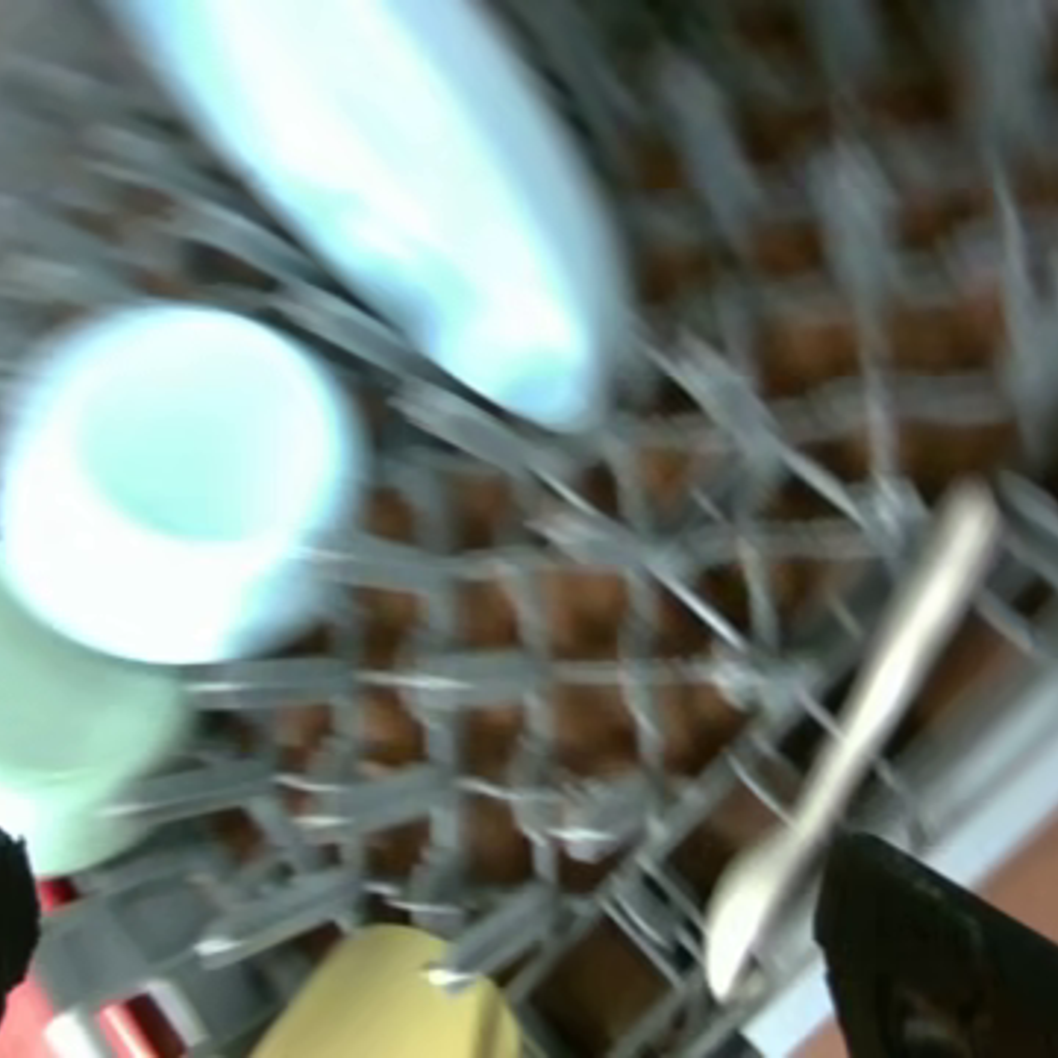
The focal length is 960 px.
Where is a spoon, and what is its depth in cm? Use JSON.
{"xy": [765, 871], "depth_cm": 26.4}
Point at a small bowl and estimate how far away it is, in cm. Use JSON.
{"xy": [177, 468], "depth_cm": 27.8}
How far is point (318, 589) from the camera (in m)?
0.307
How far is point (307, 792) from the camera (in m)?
0.354
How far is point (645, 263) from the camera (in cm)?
31.1
